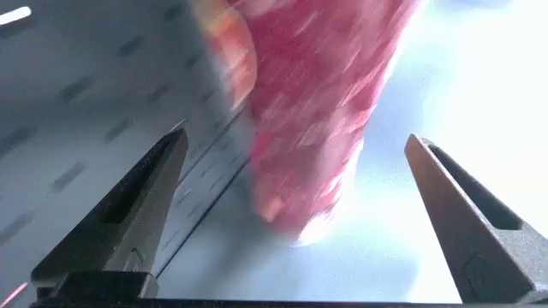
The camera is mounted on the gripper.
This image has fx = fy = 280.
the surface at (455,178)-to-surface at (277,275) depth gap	4 inches.
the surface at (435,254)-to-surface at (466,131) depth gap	2 inches.
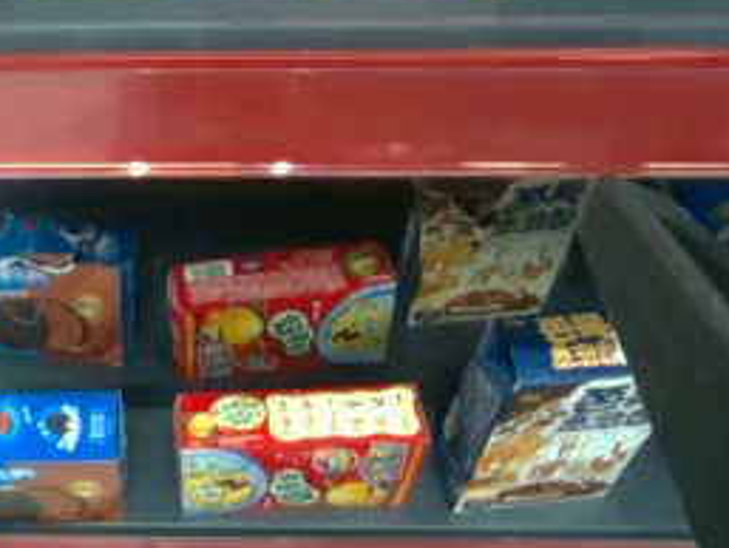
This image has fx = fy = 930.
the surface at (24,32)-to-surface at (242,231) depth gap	15 inches.
